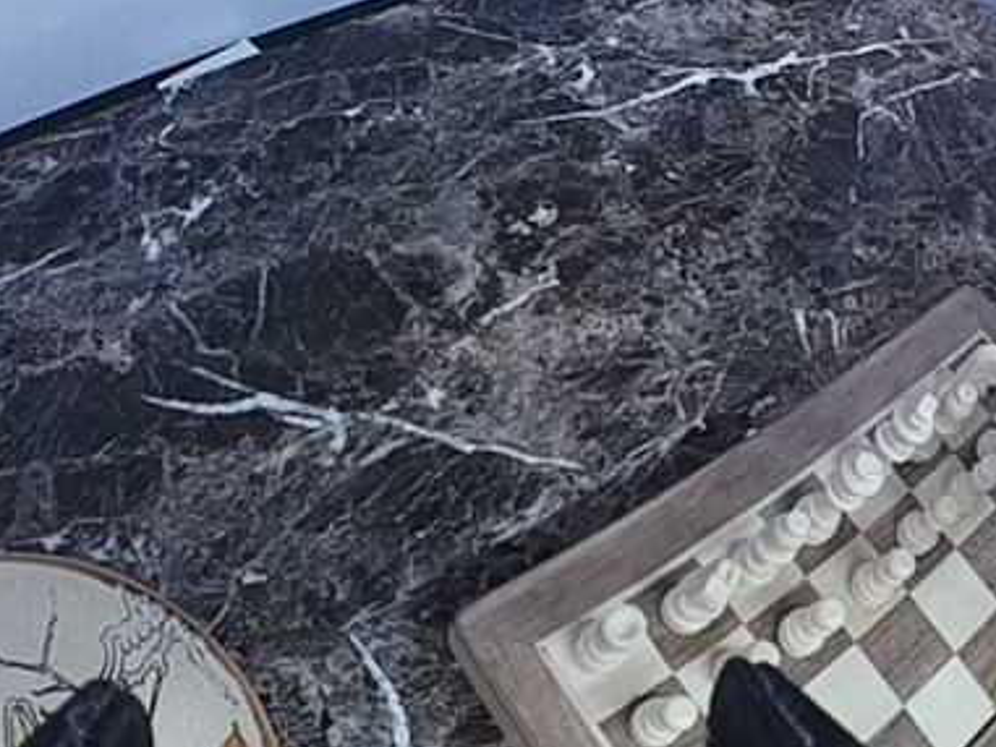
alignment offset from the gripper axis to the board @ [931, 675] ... Right by 0.178 metres, down by 0.151 metres
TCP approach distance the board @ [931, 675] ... 0.109 metres
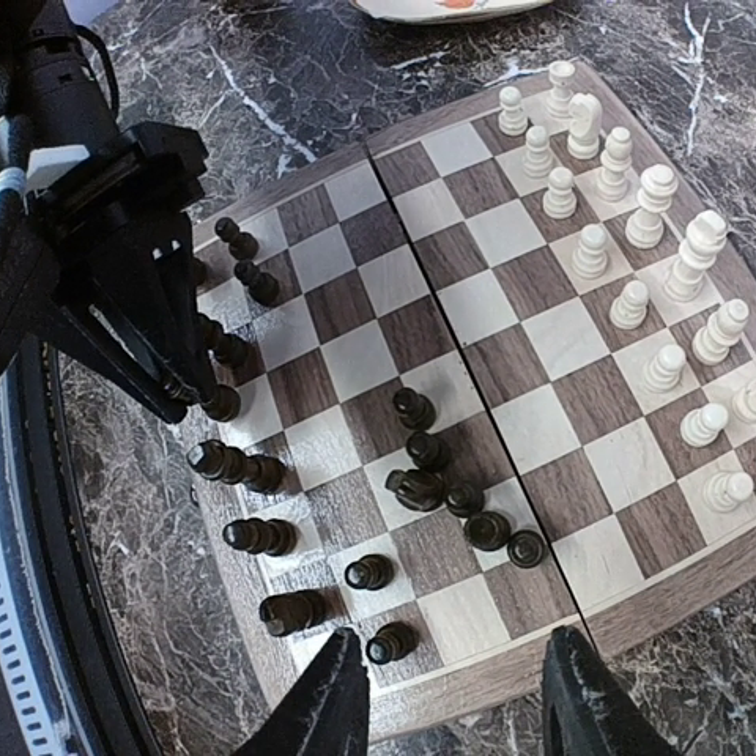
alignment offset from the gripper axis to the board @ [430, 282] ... Left by 0.012 metres, up by 0.020 metres
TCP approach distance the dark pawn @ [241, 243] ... 0.204 metres
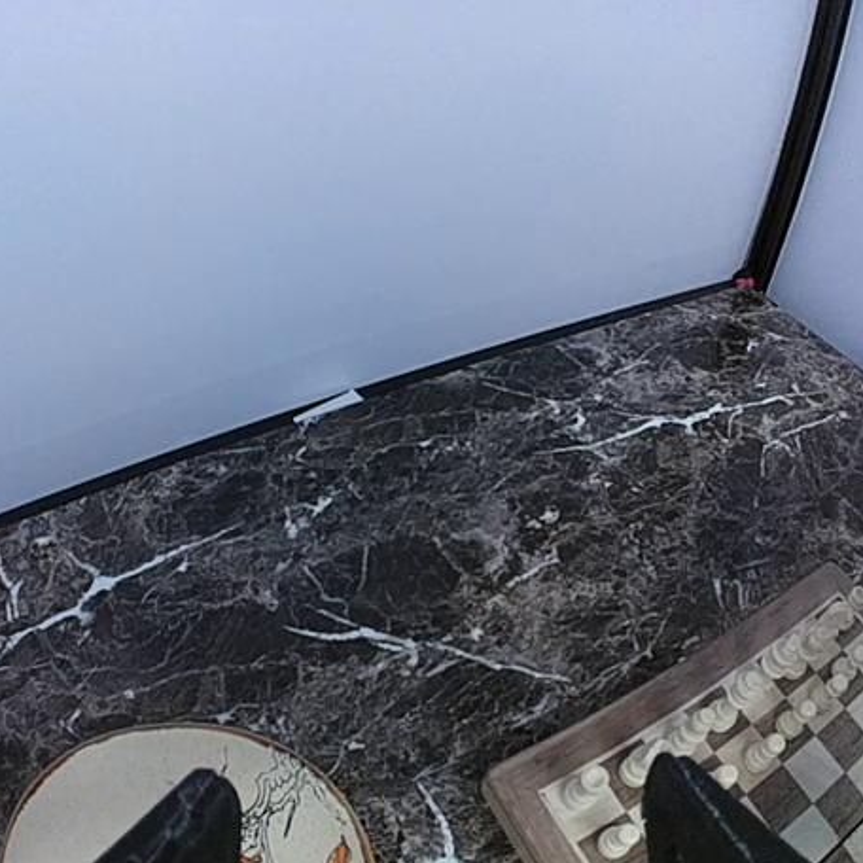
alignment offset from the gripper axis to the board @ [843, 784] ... Right by 0.228 metres, down by 0.193 metres
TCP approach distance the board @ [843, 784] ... 0.120 metres
